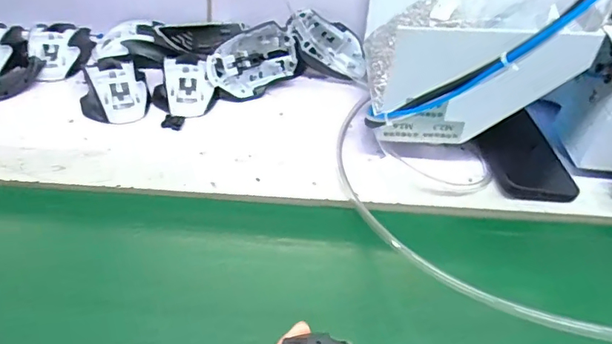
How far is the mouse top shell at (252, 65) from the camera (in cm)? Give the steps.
Endpoints: (212, 85), (295, 40)
True size ≈ 11.1 cm
Size in the image = √((295 − 212)² + (85 − 40)²) = 94 px
Focal length ≈ 500 px
Depth = focal length × true size ÷ size in the image = 500 × 11.1 ÷ 94 = 59.0 cm
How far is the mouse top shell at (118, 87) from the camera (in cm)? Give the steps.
Endpoints: (80, 100), (149, 100)
True size ≈ 7.6 cm
Size in the image = 149 − 80 = 69 px
Depth = focal length × true size ÷ size in the image = 500 × 7.6 ÷ 69 = 55.1 cm
